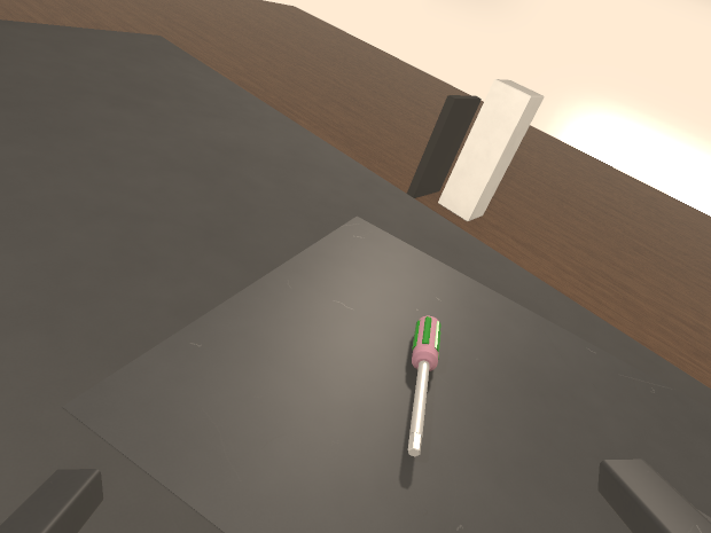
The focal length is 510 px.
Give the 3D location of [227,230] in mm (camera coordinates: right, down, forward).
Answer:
(-90, -25, 362)

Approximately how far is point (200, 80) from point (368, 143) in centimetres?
223.0

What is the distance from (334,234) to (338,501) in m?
0.226

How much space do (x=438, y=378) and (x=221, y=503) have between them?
14.7cm

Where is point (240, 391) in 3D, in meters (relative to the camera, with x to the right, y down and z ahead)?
(-0.056, 0.061, 0.250)

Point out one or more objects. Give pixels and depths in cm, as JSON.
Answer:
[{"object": "screwdriver", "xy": [422, 363], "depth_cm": 29.4}]

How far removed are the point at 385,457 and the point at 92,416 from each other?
131mm

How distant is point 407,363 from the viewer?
1.005 feet

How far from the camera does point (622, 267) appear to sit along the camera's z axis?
2.477 meters

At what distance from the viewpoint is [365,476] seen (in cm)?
23.3

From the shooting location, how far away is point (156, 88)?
53.9 cm

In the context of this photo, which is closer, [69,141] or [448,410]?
[448,410]

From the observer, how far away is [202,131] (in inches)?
19.20

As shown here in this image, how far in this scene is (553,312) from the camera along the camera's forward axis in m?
0.417

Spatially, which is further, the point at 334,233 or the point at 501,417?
the point at 334,233

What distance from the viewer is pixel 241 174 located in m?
0.440

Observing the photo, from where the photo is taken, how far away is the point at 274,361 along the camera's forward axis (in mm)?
273

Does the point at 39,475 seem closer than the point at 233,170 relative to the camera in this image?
Yes
